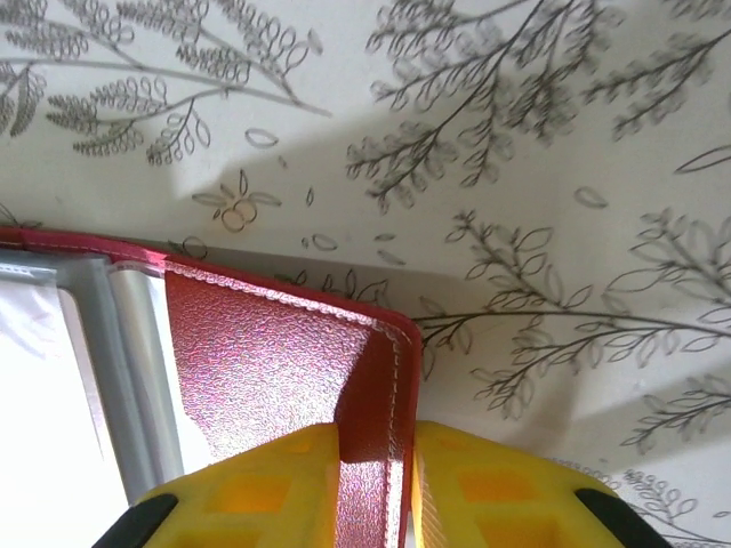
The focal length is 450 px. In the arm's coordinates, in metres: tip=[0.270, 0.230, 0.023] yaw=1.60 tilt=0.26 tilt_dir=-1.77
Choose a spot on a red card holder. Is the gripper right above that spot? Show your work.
Red card holder: pixel (278, 359)
Spot straight below the gripper: (374, 443)
Gap right in the picture ≈ -0.022 m
Gap up in the picture ≈ 0.016 m
Picture right, in the arm's axes = (cos(yaw), sin(yaw)) = (cos(1.60), sin(1.60)) = (-0.029, 1.000)
Picture up, in the arm's axes = (-sin(yaw), cos(yaw)) = (-1.000, -0.029)
Move = gap right · picture right + gap up · picture up = -0.022 · (-0.029, 1.000) + 0.016 · (-1.000, -0.029) = (-0.015, -0.022) m
Goal = tip + move = (0.270, 0.230) + (-0.015, -0.022) = (0.255, 0.208) m
Length of the move = √((-0.015)² + (-0.022)²) = 0.027 m
Lined up (within 0.02 m)? 0.027 ≥ 0.02, so no
